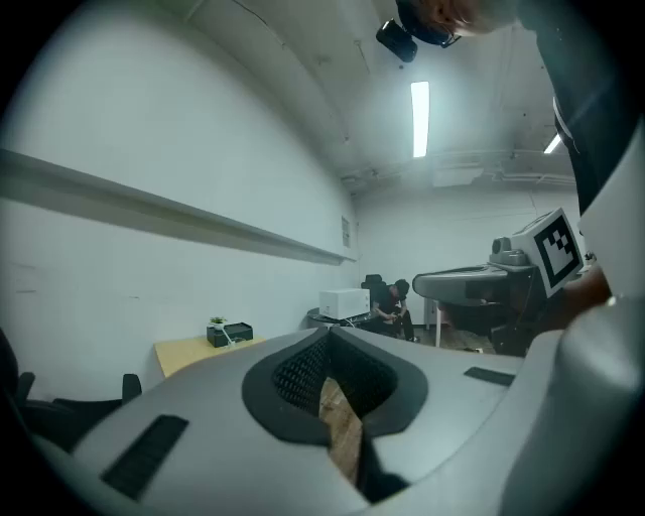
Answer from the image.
Question: Can you measure the surface at 317,254 to the surface at 367,215?
Answer: I'd say 198 centimeters.

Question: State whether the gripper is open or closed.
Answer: It is open.

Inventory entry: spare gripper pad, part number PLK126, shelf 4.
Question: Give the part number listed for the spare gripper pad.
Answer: The part number of the spare gripper pad is PLK126.

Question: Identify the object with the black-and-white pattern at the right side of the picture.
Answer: It is a white cube with a black-and-white square marker on its face.

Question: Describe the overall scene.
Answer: The photo shows a room with white walls and bright ceiling lights, seen through a wide fisheye lens over a pale gripper. A person in dark clothes sits in the background near a white box, and another person leans in close at the upper right. A light wooden table with a small plant and a dark box stands on the left.

Question: distance the spot at pixel 229,340 and the surface at 285,202
Answer: Roughly 117 centimeters in a straight line.

